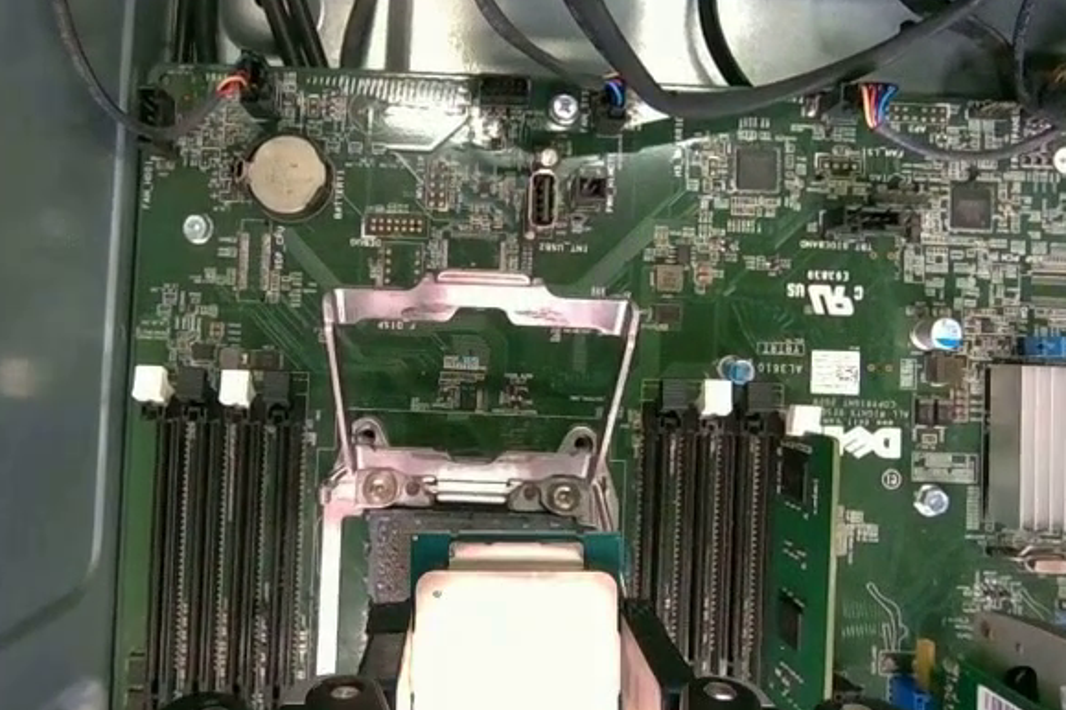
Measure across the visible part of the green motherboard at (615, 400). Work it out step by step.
Physical span ~ 21.5 cm
Opposite edges: (140, 400), (985, 400)
Span in the image = 985 - 140 = 845 px
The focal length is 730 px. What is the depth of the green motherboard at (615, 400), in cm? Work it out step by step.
Depth = focal length * physical span / span in the image = 730 * 21.5 / 845 = 18.6 cm
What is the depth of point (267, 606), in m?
0.186
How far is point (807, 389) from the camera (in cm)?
19.1
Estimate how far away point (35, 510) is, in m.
0.155
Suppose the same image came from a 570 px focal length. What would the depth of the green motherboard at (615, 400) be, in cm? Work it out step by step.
Depth = focal length * physical span / span in the image = 570 * 21.5 / 845 = 14.5 cm
